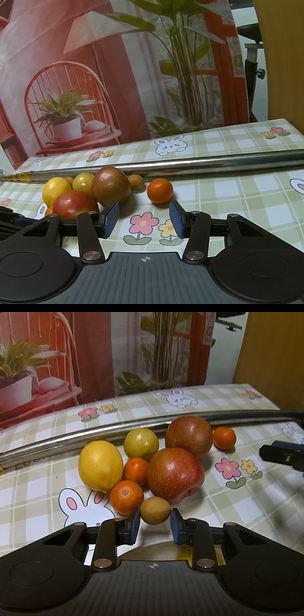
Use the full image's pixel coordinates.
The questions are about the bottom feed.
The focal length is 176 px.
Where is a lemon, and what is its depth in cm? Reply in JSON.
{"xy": [100, 466], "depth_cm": 19.2}
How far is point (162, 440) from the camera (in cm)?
28.3
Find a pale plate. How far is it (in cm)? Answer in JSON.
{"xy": [158, 550], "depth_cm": 15.2}
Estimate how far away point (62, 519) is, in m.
0.189
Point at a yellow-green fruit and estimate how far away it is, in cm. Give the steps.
Location: (141, 444)
Edges: (124, 440), (159, 447)
Size in pixels = sqrt((159 - 124)^2 + (447 - 440)^2) = 36 px
Actual size ≈ 4.8 cm
Depth = focal length * actual size / size in pixels = 176 * 4.8 / 36 = 23.5 cm
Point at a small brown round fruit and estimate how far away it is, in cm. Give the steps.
Location: (155, 510)
Edges: (155, 496), (155, 524)
Size in pixels = 524 - 496 = 28 px
Actual size ≈ 2.3 cm
Depth = focal length * actual size / size in pixels = 176 * 2.3 / 28 = 14.5 cm
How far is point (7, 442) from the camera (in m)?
0.270
